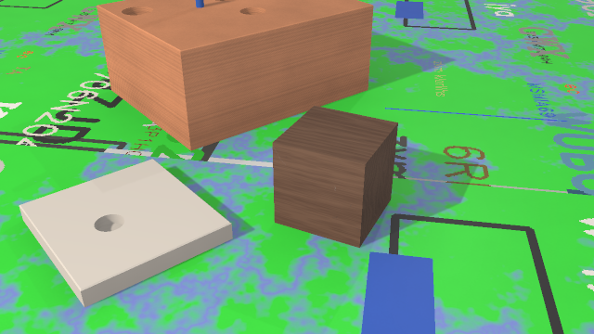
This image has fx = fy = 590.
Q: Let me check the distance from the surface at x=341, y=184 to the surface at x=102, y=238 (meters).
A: 0.100
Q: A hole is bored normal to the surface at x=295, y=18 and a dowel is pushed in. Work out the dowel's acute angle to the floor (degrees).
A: 89
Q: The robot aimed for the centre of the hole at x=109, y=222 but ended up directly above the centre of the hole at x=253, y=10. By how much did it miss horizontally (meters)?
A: 0.157
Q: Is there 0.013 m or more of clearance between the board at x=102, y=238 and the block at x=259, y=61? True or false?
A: True
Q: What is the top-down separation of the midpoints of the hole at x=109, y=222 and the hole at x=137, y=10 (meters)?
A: 0.150
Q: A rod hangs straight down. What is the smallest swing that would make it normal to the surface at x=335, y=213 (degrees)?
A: 90
